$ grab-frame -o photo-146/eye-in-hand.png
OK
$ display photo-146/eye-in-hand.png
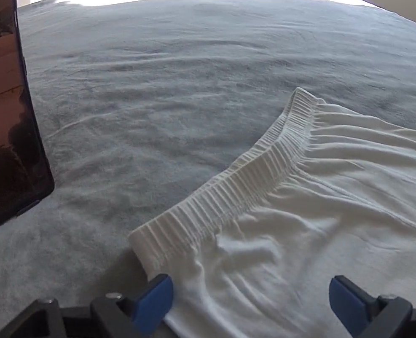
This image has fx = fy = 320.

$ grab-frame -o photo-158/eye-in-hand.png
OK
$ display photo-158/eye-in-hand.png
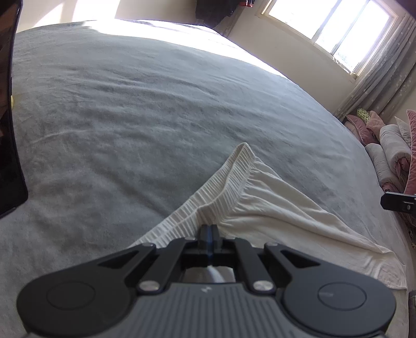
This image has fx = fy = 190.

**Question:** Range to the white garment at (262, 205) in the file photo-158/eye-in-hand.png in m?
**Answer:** 0.195 metres

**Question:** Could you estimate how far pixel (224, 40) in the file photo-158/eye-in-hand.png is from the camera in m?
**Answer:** 1.030 metres

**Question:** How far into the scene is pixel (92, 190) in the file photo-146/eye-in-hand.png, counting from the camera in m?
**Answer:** 0.207 metres

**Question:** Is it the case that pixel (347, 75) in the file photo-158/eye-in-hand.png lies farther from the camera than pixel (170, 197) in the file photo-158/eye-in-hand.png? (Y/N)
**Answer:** Y

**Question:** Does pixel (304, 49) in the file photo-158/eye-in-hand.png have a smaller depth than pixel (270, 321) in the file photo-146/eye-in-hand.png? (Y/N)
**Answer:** N

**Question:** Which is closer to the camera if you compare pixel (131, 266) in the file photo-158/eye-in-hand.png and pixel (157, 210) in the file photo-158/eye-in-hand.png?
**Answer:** Pixel (131, 266) in the file photo-158/eye-in-hand.png

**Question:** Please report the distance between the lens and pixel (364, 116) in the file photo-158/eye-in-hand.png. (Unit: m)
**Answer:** 1.432 metres

